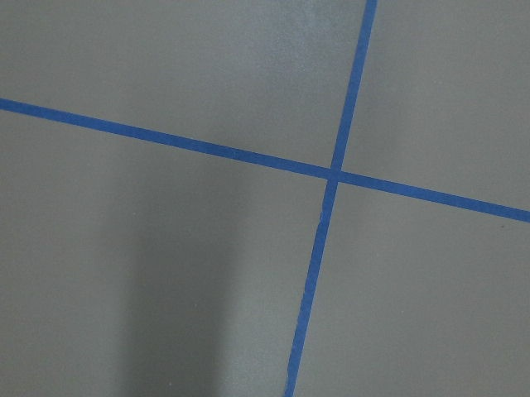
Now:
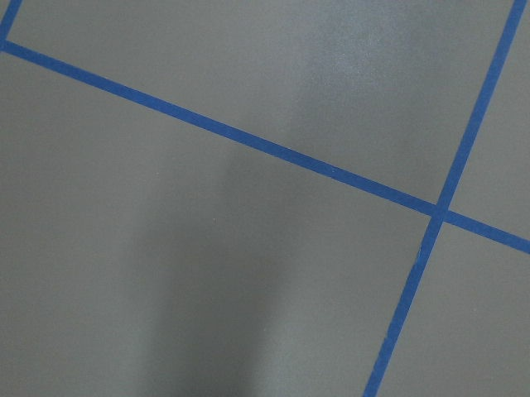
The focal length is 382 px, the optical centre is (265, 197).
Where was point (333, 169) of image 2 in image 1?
[234, 151]
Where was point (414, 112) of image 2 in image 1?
[298, 89]
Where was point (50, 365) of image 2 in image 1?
[3, 372]
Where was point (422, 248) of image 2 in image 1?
[324, 208]
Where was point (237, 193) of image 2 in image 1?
[151, 186]
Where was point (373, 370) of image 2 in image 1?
[297, 323]
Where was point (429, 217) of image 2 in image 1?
[326, 180]
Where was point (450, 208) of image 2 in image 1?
[342, 170]
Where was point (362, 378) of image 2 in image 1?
[289, 332]
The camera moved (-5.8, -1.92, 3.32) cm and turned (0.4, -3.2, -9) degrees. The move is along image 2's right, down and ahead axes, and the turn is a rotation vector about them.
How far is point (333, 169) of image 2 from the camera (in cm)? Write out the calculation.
In image 1: (234, 151)
Lens distortion: small
Without the rotation = (234, 151) rotated by (-0.4, 3.2, 9) degrees = (263, 151)
Disparity in x = 263 - 333 = -70 px
Pixels from centre = 263 - 265 = -2 px
Depth = (focal length * move right - pixels from centre * move ahead) / disparity = (382 * (-5.8) - (-2) * 3.32) / (-70) = (-2215.6 - (-6.64)) / (-70) = -2208.96 / (-70) = 31.6 cm
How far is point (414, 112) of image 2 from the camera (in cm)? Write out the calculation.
In image 1: (298, 89)
Lens distortion: small
Without the rotation = (298, 89) rotated by (-0.4, 3.2, 9) degrees = (336, 99)
Disparity in x = 336 - 414 = -78 px
Pixels from centre = 336 - 265 = 71 px
Depth = (focal length * move right - pixels from centre * move ahead) / disparity = (382 * (-5.8) - 71 * 3.32) / (-78) = (-2215.6 - 235.72) / (-78) = -2451.32 / (-78) = 31.4 cm
